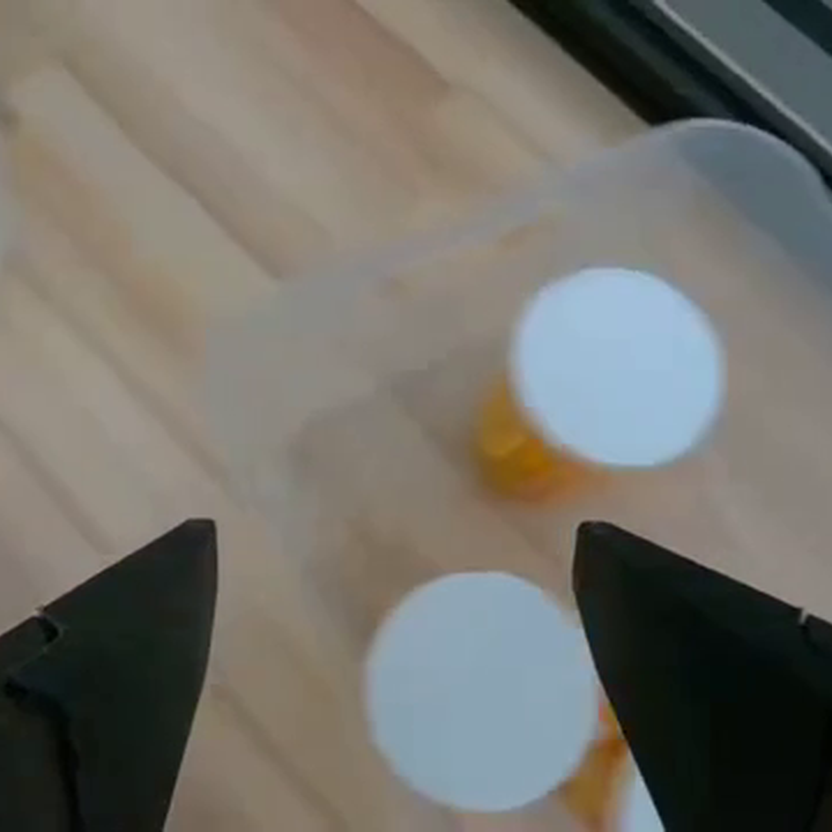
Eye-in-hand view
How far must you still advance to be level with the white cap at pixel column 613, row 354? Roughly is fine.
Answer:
6 cm
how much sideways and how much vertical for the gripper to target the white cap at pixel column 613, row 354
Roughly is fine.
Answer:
right: 5 cm and up: 1 cm
